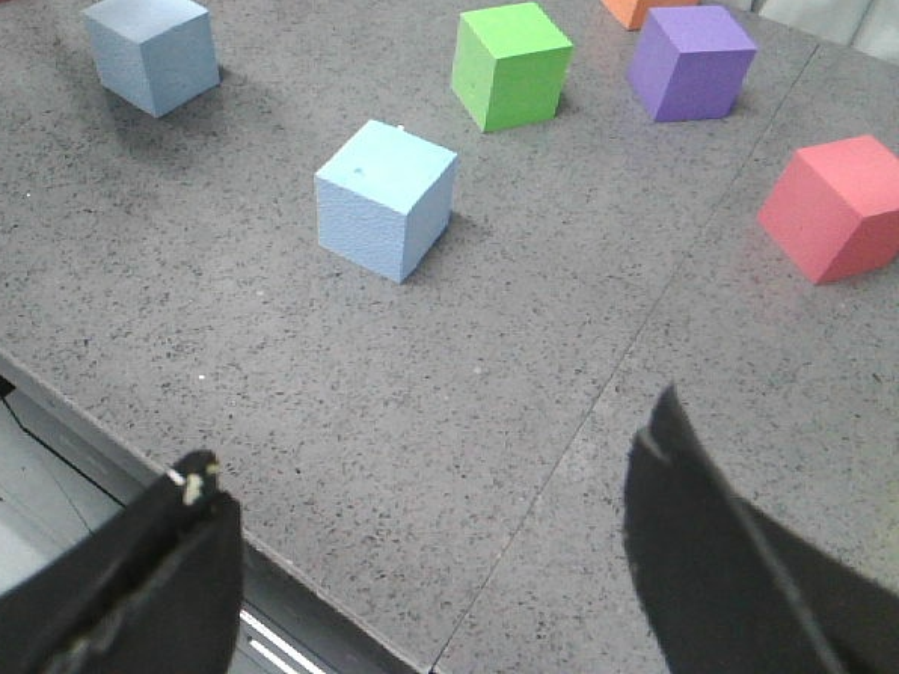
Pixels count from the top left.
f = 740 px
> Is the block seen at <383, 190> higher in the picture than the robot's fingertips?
Yes.
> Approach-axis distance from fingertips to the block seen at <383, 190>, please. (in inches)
Approx. 12.0in.
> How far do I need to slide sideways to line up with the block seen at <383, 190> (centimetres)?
2.1cm to the left.
